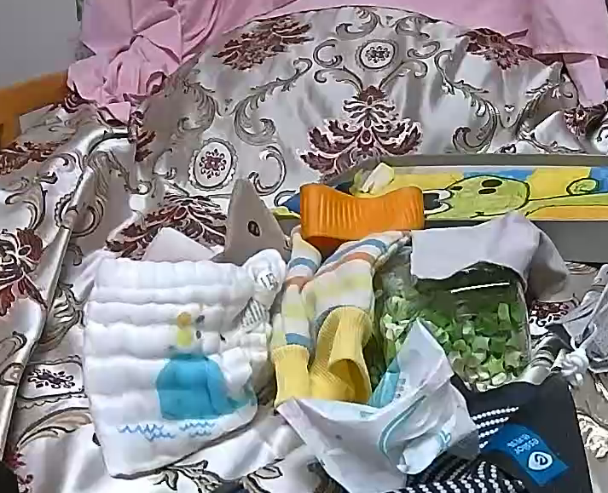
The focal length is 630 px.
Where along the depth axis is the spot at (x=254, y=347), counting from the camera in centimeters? 36 cm
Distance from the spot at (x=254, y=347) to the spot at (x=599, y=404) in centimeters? 20 cm
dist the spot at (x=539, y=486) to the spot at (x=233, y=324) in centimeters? 19 cm
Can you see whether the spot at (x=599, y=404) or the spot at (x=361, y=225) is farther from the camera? the spot at (x=361, y=225)
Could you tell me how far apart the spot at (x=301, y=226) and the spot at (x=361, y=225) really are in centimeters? 4 cm
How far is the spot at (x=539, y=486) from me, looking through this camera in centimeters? 24 cm
